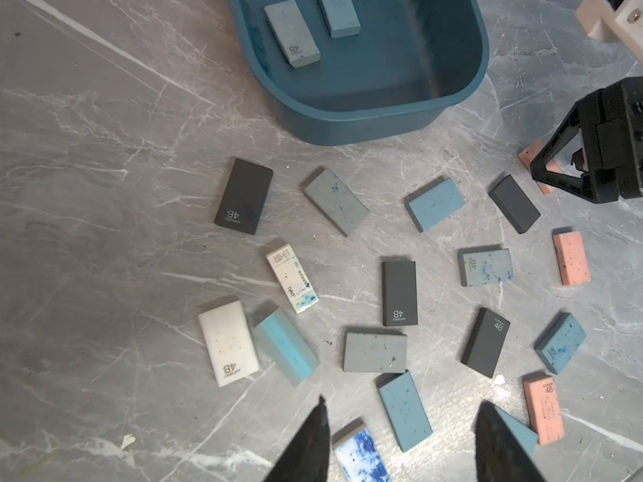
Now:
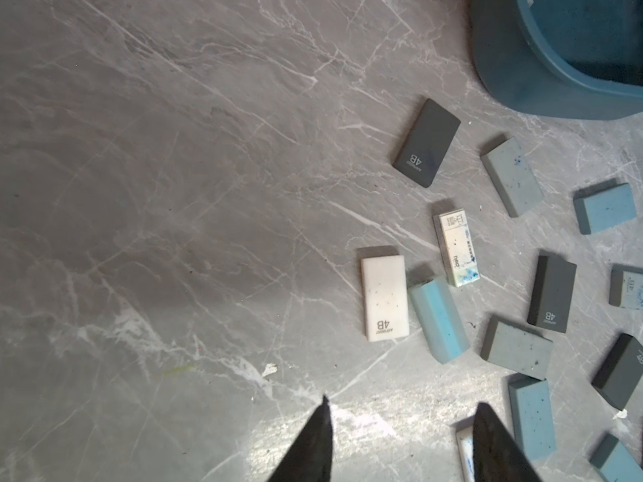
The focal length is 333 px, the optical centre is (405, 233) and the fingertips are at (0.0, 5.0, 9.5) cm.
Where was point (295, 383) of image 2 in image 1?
[157, 446]
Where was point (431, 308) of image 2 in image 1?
[272, 339]
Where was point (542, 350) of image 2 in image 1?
[397, 346]
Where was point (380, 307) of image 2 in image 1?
[223, 353]
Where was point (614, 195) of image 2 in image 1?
[438, 191]
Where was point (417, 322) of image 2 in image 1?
[269, 355]
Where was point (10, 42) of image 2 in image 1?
out of view
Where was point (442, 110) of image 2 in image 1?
[253, 165]
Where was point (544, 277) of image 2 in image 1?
[386, 281]
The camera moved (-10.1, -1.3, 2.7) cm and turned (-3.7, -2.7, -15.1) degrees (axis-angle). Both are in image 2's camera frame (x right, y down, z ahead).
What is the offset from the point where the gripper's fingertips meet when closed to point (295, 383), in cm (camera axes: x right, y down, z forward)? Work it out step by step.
Same point in image 1: (157, 446)
Lens distortion: small
Without the rotation = (157, 446) rotated by (3.7, 2.7, 15.1) degrees = (147, 346)
Disparity in x = 147 - 295 = -148 px
Pixels from centre = 147 - 405 = -258 px
Depth = (focal length × move right - pixels from centre × move ahead) / disparity = (333 × (-10.1) - (-258) × 2.7) / (-148) = (-3363.3 - (-696.6)) / (-148) = -2666.7 / (-148) = 18.0 cm
Right of the camera ≈ -5.9 cm
Down from the camera ≈ 7.6 cm
From the fingertips = (right, down, depth) - fingertips = (-5.9, 7.6, 18.0) - (0.0, 5.0, 9.5) = (-5.9, 2.6, 8.5) cm
If I closed now, would that point be between the fingertips? no
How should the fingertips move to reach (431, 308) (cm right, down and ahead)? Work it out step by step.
Same point in image 1: (272, 339)
Lens distortion: small
Without the rotation = (272, 339) rotated by (3.7, 2.7, 15.1) degrees = (272, 280)
Disparity in x = 272 - 431 = -159 px
Pixels from centre = 272 - 405 = -133 px
Depth = (focal length × move right - pixels from centre × move ahead) / disparity = (333 × (-10.1) - (-133) × 2.7) / (-159) = (-3363.3 - (-359.1)) / (-159) = -3004.2 / (-159) = 18.9 cm
Right of the camera ≈ 1.4 cm
Down from the camera ≈ 4.0 cm
From the fingertips = (right, down, depth) - fingertips = (1.4, 4.0, 18.9) - (0.0, 5.0, 9.5) = (1.4, -1.0, 9.4) cm
If I closed now, would that point be between the fingertips? no
